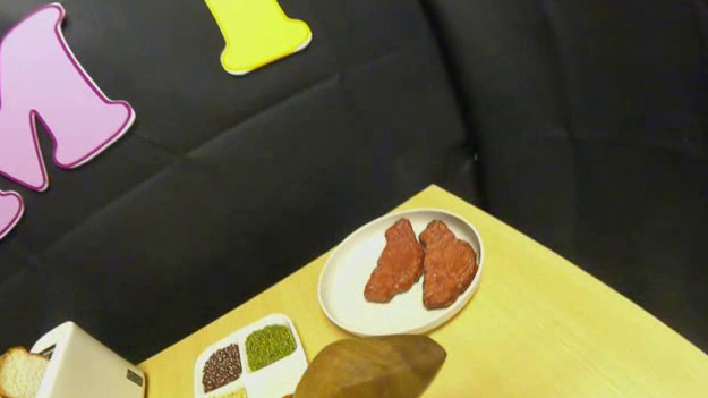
Does the camera see the surface at (577, 310) from a shorter distance than the surface at (158, 154)?
a. No b. Yes
Answer: b
How far into the scene is the surface at (365, 57), counting from the camera?
a. 64.7 cm b. 133.4 cm
Answer: a
Tell me which of the surface at (33, 132) and the surface at (73, 276) sits nearer to the lens.
a. the surface at (33, 132) b. the surface at (73, 276)
Answer: a
